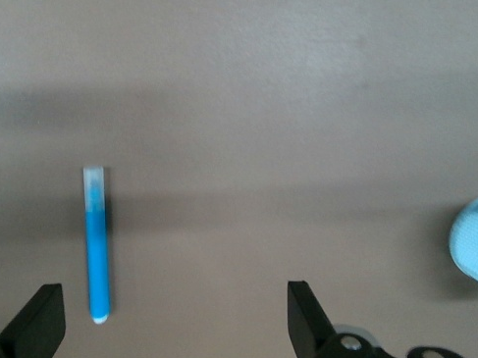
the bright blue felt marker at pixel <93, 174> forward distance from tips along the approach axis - 142 millimetres
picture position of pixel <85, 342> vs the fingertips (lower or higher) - lower
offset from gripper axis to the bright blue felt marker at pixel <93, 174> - 73 millimetres to the left and 25 millimetres up
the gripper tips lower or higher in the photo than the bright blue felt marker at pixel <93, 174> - lower
